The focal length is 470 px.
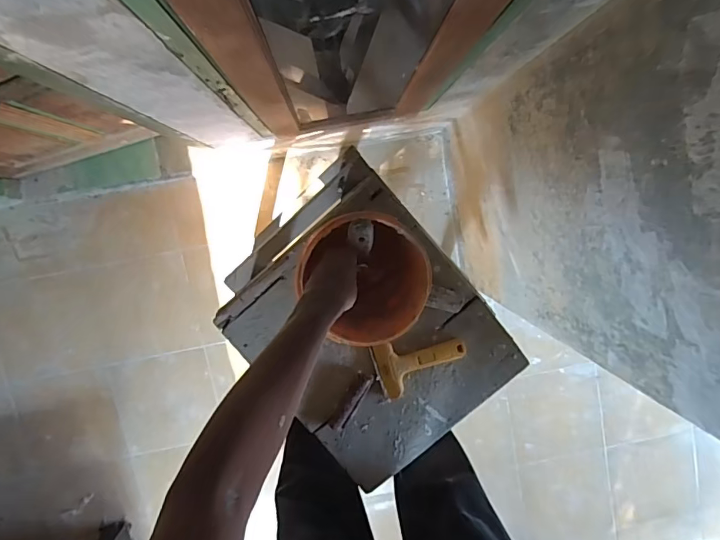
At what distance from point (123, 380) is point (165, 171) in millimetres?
835

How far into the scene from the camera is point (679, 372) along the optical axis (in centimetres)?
69.7

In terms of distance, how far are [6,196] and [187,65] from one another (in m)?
1.430

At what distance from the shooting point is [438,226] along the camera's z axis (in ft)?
6.058

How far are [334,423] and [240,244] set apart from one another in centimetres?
120.7

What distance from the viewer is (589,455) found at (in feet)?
6.681

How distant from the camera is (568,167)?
2.939ft

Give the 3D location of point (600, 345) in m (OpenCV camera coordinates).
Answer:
(0.463, 0.145, 0.905)

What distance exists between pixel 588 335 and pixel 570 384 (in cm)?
111.6

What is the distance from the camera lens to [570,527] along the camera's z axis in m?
2.088

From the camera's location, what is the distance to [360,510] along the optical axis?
81.3 centimetres

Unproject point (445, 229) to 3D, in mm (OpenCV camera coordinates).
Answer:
(335, -160, 1841)

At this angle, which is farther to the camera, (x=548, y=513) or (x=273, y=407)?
(x=548, y=513)

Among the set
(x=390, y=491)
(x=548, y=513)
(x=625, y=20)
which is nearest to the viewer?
(x=625, y=20)

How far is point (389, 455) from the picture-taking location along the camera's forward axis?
78.1 centimetres

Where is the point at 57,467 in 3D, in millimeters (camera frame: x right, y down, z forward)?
(-1216, 796, 1890)

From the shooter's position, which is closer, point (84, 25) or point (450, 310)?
point (84, 25)

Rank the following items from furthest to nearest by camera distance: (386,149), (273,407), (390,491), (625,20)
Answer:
(386,149) > (390,491) > (625,20) > (273,407)

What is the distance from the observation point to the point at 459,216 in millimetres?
1728

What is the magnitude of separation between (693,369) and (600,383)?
139.9 cm

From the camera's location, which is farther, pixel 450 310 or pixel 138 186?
pixel 138 186

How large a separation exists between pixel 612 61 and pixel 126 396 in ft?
6.281

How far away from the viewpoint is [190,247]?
5.966 ft
